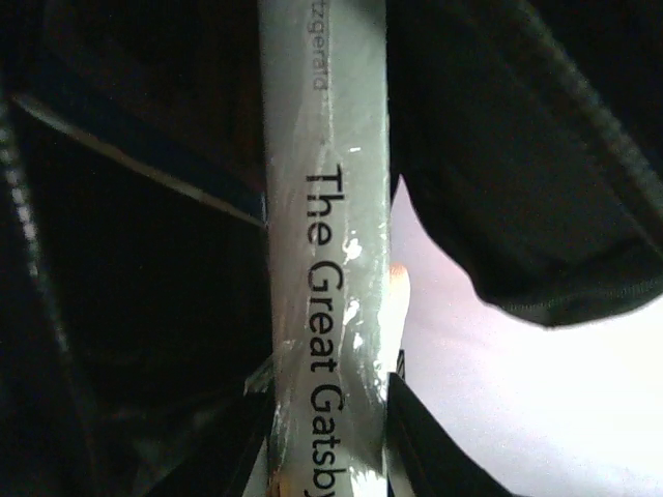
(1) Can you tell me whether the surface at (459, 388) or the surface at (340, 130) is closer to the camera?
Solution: The surface at (340, 130), by the look of it.
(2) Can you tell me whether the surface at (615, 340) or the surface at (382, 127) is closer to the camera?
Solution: The surface at (382, 127), by the look of it.
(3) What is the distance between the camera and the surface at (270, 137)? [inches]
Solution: Maybe 2.8 inches.
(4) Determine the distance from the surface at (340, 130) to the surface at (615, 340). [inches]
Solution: 27.1 inches or so.
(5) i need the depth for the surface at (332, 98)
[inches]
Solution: Roughly 2.7 inches from the viewpoint.
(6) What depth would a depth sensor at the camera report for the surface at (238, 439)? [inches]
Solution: 2.4 inches, roughly.
